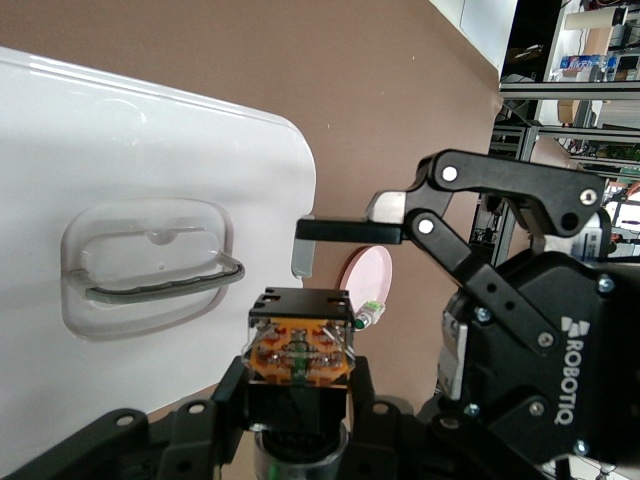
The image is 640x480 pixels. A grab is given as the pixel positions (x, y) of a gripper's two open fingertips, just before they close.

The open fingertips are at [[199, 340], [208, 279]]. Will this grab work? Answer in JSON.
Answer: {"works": false, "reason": "finger_hits_object"}

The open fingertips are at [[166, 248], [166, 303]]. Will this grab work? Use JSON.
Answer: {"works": true}

